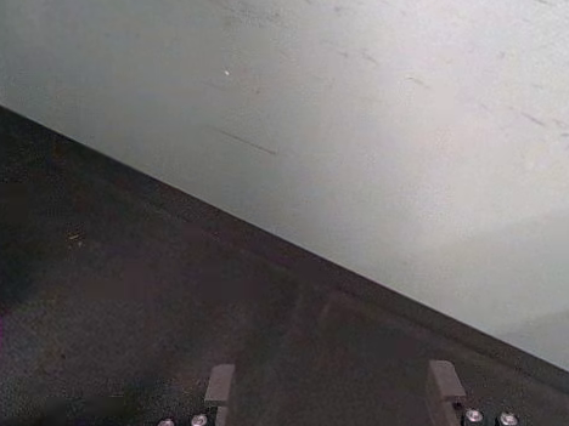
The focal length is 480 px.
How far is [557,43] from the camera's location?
1.838ft

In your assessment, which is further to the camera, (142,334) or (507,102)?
(507,102)

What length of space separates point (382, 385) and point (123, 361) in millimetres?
168

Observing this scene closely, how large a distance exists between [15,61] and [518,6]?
2.674 feet

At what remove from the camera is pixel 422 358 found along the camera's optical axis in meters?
0.354

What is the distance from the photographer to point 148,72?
2.518 ft

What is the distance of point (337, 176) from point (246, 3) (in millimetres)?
283

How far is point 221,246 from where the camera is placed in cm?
40.2

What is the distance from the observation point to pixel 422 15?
0.600m

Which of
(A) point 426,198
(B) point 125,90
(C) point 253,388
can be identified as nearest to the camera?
(C) point 253,388

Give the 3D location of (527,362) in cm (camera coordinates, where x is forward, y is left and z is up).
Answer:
(38.3, -19.7, -12.1)

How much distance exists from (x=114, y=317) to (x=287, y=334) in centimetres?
11.7

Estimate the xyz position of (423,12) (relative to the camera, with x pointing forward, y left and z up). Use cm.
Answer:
(59.9, -17.8, 25.6)

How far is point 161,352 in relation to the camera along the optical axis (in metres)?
0.301

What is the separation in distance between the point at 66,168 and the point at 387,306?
30.5 centimetres

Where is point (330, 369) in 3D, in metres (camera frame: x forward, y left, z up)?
(0.323, -0.031, -0.106)

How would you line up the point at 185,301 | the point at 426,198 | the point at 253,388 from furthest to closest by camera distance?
1. the point at 426,198
2. the point at 185,301
3. the point at 253,388

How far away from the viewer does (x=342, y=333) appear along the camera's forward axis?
355 millimetres

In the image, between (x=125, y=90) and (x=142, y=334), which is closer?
(x=142, y=334)

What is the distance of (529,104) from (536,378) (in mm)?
370

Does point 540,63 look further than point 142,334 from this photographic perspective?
Yes

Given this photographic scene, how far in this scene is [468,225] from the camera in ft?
2.246

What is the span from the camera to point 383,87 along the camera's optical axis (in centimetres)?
65.1
